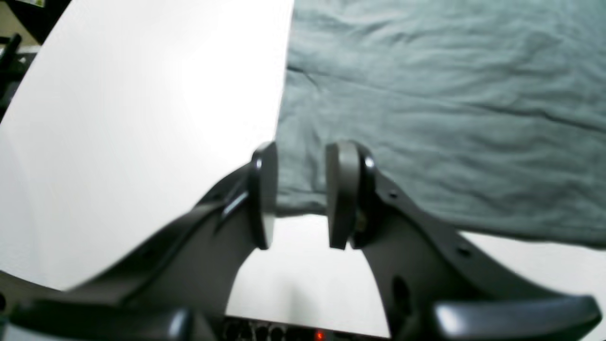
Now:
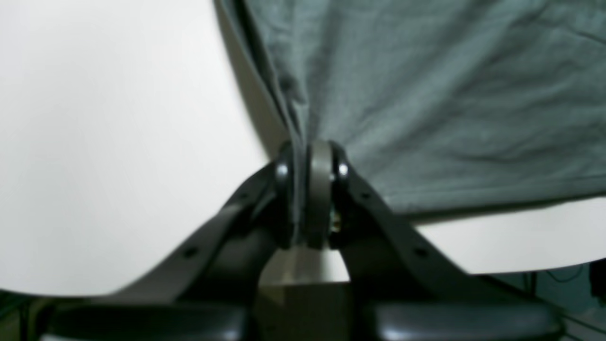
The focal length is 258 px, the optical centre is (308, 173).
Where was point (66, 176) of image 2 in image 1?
[166, 204]
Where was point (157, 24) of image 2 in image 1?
[249, 119]
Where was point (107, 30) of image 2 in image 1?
[219, 119]
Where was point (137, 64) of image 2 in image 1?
[231, 140]
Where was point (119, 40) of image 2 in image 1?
[224, 125]
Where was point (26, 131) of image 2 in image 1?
[151, 171]
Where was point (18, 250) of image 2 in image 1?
[116, 251]
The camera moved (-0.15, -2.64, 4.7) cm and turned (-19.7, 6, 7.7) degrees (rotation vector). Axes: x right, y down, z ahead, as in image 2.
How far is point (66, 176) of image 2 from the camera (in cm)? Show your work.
Match in image 1: (166, 204)
Lens distortion: small
Without the rotation = (166, 204) rotated by (19.7, -6, -7.7) degrees = (127, 136)
Parallax in x = 127 − 66 = 61 px
Pixels from centre = 127 − 308 = -181 px
Depth = (focal length × move right − pixels from centre × move ahead) ÷ parallax = (258 × (-0.15) − (-181) × 4.7) ÷ 61 = (-38.7 − (-850.7)) ÷ 61 = 812 ÷ 61 = 13.3 cm
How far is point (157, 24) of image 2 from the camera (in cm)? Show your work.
Match in image 1: (249, 119)
Lens distortion: small
Without the rotation = (249, 119) rotated by (19.7, -6, -7.7) degrees = (194, 24)
Parallax in x = 194 − 157 = 37 px
Pixels from centre = 194 − 308 = -114 px
Depth = (focal length × move right − pixels from centre × move ahead) ÷ parallax = (258 × (-0.15) − (-114) × 4.7) ÷ 37 = (-38.7 − (-535.8)) ÷ 37 = 497.1 ÷ 37 = 13.4 cm
